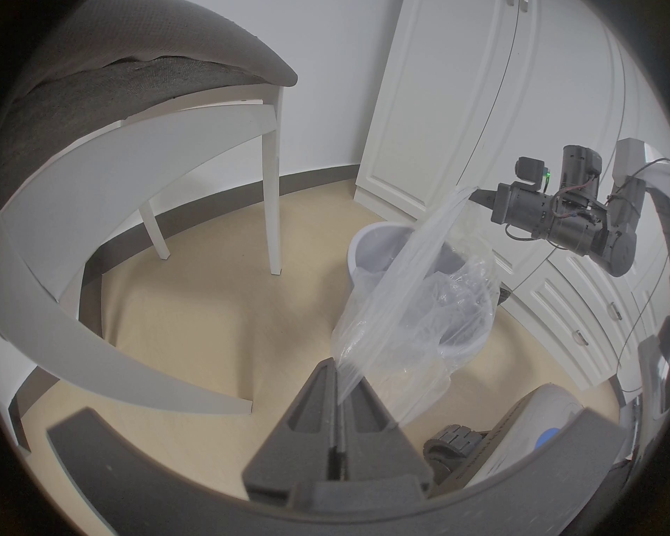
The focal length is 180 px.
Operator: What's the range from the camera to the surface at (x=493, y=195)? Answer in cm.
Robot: 16.9
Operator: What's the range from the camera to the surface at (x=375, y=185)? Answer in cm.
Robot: 73.4
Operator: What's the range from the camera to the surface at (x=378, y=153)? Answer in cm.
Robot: 64.8
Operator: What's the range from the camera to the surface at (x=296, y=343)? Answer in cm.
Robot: 36.6
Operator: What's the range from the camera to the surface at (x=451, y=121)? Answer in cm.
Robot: 41.3
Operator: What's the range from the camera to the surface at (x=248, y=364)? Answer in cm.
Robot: 31.5
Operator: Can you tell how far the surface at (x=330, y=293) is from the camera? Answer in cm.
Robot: 47.3
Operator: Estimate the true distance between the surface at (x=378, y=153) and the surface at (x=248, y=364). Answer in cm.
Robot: 81.5
